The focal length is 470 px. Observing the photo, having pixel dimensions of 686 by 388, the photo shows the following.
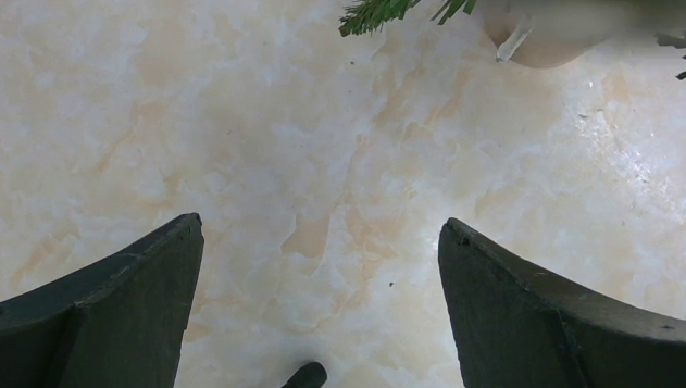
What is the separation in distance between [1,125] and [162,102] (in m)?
0.140

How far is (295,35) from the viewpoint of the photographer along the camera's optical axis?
0.336 meters

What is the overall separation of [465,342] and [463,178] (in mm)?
216

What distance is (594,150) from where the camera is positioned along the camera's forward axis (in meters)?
0.320

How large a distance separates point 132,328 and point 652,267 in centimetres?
33.2

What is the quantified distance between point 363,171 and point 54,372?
27.5cm

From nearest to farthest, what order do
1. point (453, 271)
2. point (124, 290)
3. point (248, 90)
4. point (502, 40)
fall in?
point (124, 290), point (453, 271), point (502, 40), point (248, 90)

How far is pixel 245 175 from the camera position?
34.2 cm

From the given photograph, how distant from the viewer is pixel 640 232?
31.9 centimetres

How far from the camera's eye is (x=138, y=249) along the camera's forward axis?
4.41 inches

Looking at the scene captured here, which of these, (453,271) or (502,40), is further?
(502,40)

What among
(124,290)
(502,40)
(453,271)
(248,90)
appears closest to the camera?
(124,290)

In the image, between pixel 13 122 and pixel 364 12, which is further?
pixel 13 122

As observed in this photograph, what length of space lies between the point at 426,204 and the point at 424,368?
0.113 m

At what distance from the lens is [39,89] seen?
1.162ft

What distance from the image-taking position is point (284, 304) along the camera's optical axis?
1.121ft

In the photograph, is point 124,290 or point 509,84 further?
point 509,84

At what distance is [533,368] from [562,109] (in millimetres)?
275

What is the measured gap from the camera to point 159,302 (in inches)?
4.43

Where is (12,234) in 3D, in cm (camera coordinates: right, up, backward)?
(-26.4, -3.2, -35.9)

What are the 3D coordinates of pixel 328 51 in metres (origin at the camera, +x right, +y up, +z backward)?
(-0.011, 0.103, -0.334)

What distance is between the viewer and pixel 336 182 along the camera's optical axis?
1.102ft

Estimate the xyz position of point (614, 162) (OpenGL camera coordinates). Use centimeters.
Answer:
(17.9, 2.1, -31.9)
